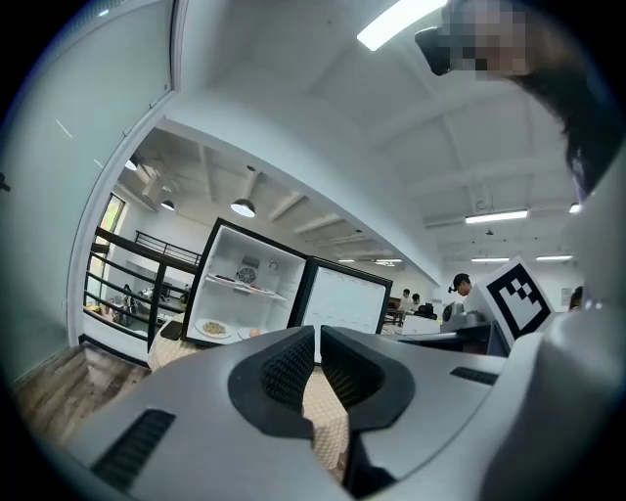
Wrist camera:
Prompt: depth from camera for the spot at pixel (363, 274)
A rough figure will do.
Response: 17 inches.

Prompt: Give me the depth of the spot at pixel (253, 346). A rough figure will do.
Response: 3 inches.

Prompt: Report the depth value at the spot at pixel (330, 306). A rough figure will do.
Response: 16 inches.

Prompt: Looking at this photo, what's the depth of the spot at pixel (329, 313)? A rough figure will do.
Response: 16 inches.

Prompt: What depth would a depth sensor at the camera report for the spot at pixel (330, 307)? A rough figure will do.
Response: 16 inches.

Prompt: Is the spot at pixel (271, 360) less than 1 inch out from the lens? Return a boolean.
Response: False

